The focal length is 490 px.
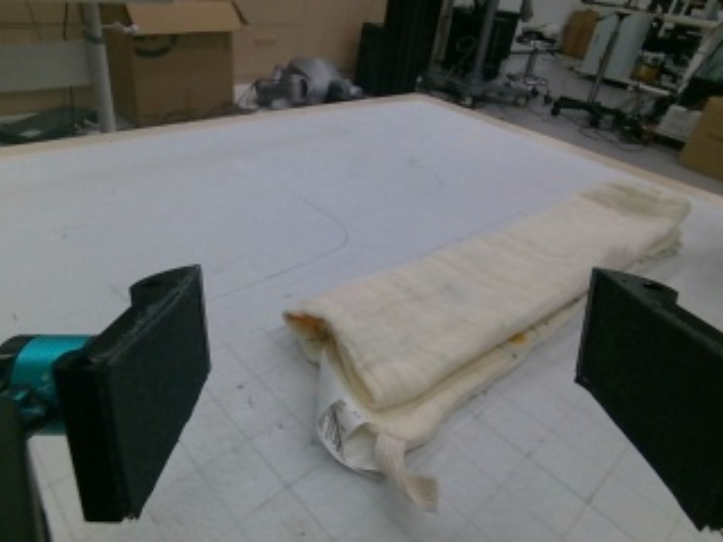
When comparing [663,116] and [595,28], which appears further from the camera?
[595,28]

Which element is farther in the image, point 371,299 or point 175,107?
point 175,107

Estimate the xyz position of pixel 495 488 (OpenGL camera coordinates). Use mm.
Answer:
(48, -78, -177)

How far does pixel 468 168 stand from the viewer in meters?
0.451

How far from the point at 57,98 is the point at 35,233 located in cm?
223.8

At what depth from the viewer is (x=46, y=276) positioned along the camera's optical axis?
0.792ft

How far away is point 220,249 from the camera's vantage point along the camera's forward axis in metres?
0.283

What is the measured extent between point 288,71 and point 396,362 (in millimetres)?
2628

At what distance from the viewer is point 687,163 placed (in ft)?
9.209

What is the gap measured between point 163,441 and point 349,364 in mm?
117

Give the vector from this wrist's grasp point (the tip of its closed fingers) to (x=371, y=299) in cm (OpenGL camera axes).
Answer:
(-0.1, -0.5, -11.3)

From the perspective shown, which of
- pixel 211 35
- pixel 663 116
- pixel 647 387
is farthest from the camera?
pixel 663 116

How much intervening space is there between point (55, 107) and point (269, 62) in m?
1.245

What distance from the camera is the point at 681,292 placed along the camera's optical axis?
0.311 meters

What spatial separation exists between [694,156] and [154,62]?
2.854 metres

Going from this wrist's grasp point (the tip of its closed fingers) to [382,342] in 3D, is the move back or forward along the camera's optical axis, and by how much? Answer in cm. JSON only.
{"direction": "forward", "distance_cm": 9.1}

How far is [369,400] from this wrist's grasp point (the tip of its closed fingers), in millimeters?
84

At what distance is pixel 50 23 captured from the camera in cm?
189.5

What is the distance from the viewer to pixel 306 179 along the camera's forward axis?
38.2 cm

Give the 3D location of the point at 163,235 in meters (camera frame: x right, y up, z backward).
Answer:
(-0.117, 0.021, -0.287)

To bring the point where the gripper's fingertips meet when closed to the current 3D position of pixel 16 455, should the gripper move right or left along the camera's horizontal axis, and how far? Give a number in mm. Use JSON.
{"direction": "left", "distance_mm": 44}

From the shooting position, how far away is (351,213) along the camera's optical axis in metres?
0.343

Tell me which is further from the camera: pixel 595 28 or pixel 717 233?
pixel 595 28

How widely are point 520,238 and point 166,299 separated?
0.834 ft

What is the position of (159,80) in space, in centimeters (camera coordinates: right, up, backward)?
(-91.7, 86.6, -218.6)

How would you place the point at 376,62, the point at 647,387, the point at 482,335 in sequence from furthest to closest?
the point at 376,62
the point at 482,335
the point at 647,387

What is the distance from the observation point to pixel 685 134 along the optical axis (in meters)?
3.040
